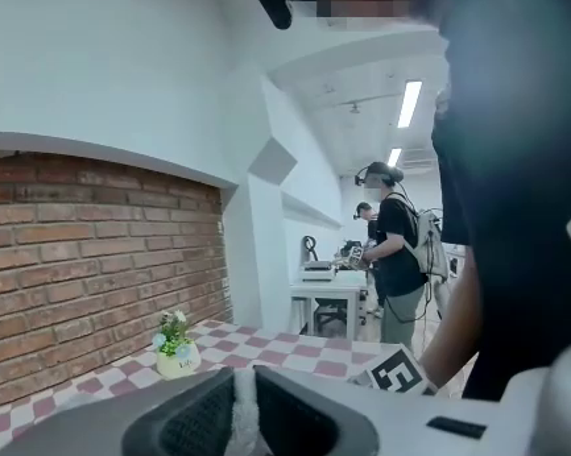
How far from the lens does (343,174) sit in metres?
5.591

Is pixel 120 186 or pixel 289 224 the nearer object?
pixel 120 186

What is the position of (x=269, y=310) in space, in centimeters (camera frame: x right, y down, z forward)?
(-7.7, 45.6, 104.1)

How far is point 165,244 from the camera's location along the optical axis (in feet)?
2.323

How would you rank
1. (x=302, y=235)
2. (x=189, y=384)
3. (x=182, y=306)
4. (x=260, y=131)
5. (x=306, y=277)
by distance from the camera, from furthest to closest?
(x=302, y=235) > (x=306, y=277) > (x=260, y=131) > (x=182, y=306) > (x=189, y=384)

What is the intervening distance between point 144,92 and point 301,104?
8.883 ft

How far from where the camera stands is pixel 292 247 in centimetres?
208.7

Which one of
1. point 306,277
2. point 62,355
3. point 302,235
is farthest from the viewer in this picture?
point 302,235

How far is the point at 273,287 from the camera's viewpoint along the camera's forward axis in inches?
43.96

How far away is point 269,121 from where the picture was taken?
3.241 ft

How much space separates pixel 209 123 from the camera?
34.78 inches

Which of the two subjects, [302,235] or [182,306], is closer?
[182,306]

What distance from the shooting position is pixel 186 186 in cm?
86.9

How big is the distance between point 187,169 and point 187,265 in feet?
1.371

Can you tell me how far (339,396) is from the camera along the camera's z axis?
0.062 m

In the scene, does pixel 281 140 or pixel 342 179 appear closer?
pixel 281 140

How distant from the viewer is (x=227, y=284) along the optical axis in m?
1.046

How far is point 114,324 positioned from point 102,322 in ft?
0.144

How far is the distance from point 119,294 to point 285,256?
0.991 m

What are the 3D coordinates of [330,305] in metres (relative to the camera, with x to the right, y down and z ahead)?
(0.593, 0.953, 2.418)

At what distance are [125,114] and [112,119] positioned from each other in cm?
5.7

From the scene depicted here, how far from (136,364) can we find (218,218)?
809 mm

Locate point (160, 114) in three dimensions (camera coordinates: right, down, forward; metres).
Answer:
(-0.433, -0.447, 0.614)
